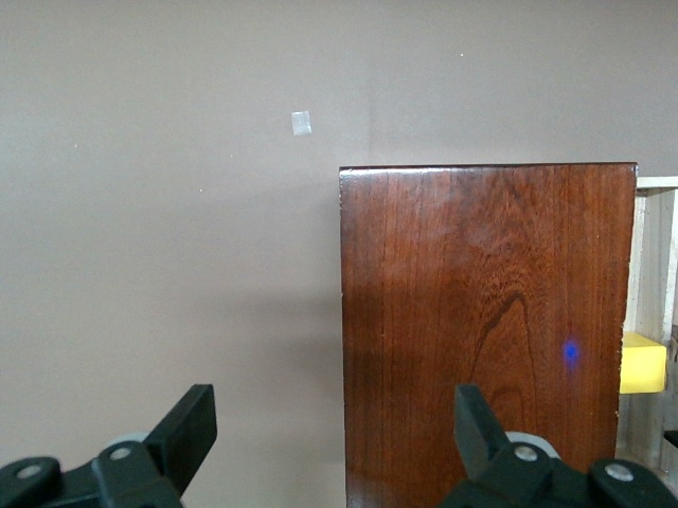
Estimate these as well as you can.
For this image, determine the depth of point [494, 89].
~54 centimetres
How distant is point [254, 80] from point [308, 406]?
~47 centimetres
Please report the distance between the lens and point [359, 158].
~55 centimetres
